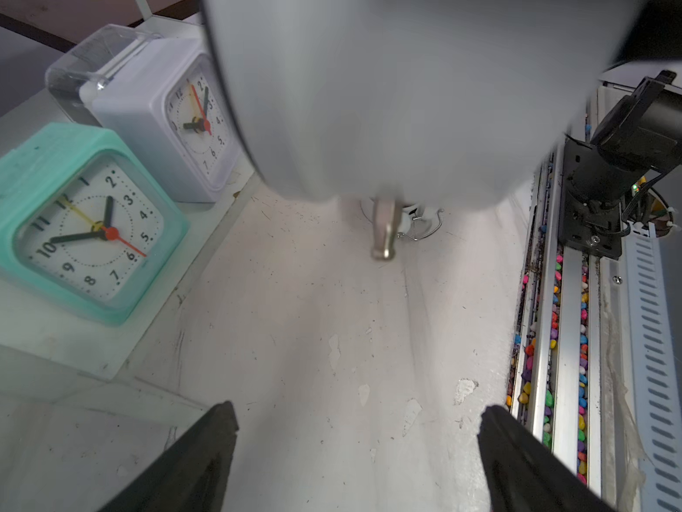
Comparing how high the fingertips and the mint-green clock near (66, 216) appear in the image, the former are lower.
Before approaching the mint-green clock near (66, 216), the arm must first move 116mm to the left and 49mm up.
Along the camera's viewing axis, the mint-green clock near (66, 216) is 114mm out.
